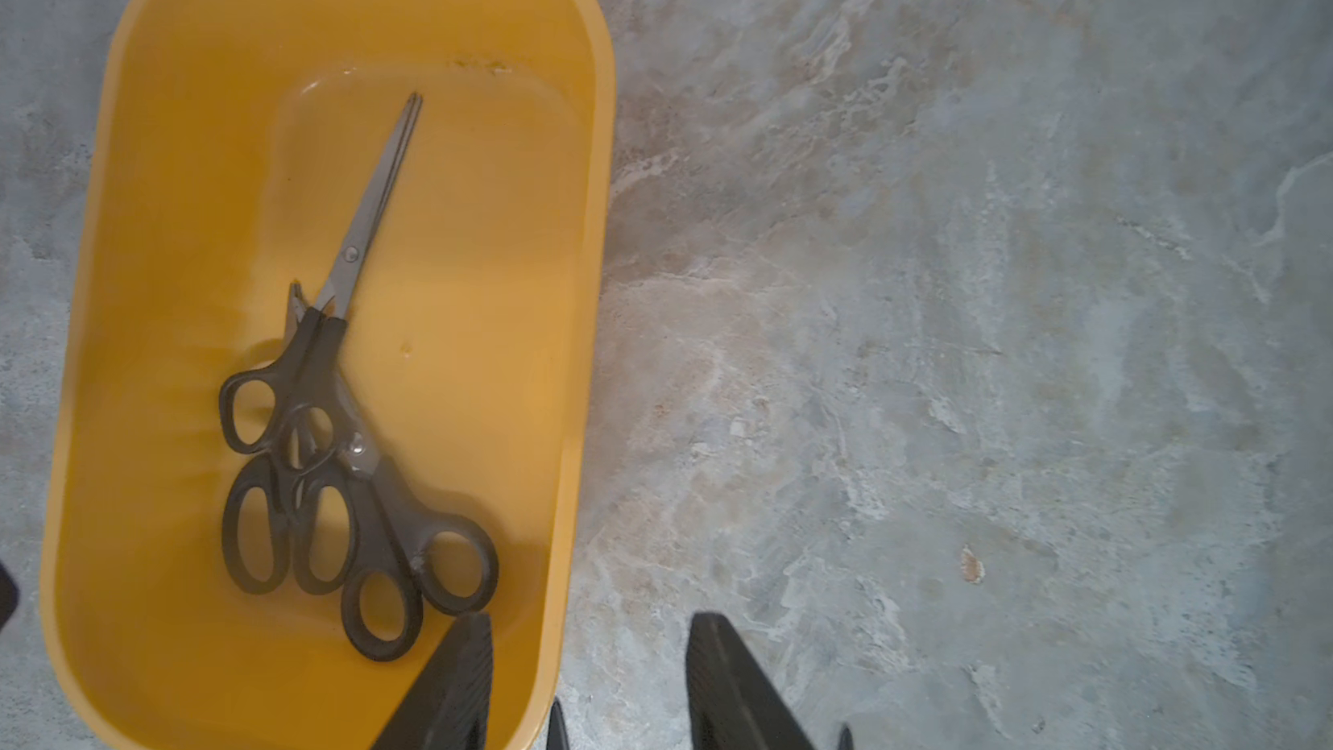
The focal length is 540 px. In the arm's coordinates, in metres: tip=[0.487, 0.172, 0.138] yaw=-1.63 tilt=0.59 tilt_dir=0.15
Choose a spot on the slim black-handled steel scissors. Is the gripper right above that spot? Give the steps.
Slim black-handled steel scissors: at (302, 462)
Spot straight below the gripper: (633, 499)
Gap right in the image ≈ -0.140 m
Gap up in the image ≈ 0.012 m
Image right, in the arm's axes = (cos(yaw), sin(yaw)) = (cos(-1.63), sin(-1.63)) = (-0.059, -0.998)
Image up, in the arm's axes = (-sin(yaw), cos(yaw)) = (0.998, -0.059)
Move = gap right × image right + gap up × image up = -0.140 × (-0.059, -0.998) + 0.012 × (0.998, -0.059) = (0.020, 0.139) m
Target = tip + move = (0.487, 0.172) + (0.020, 0.139) = (0.507, 0.311) m
Distance to move = √(0.020² + 0.139²) = 0.140 m
Lined up (within 0.02 m)? 0.140 ≥ 0.02, so no
